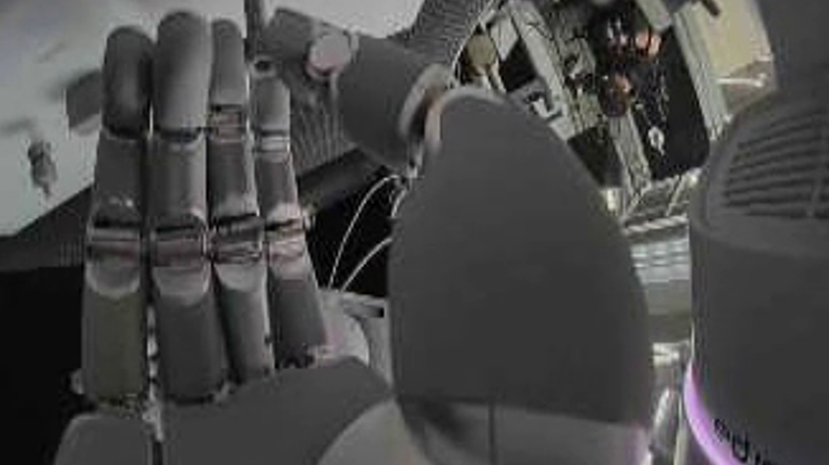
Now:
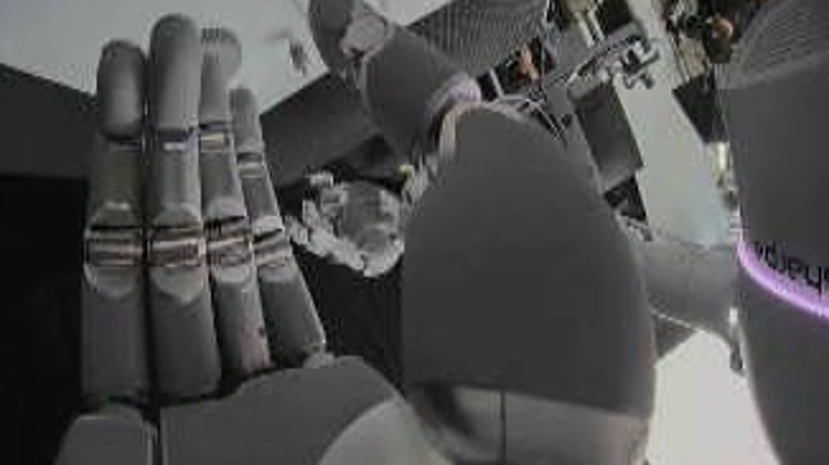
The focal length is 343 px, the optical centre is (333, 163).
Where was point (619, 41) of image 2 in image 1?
[521, 98]
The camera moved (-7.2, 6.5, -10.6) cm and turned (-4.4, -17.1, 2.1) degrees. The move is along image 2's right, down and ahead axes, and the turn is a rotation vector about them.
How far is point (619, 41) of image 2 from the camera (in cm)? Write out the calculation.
Match in image 1: (521, 98)
Lens distortion: too large to triangulate
Depth ≈ 95.8 cm
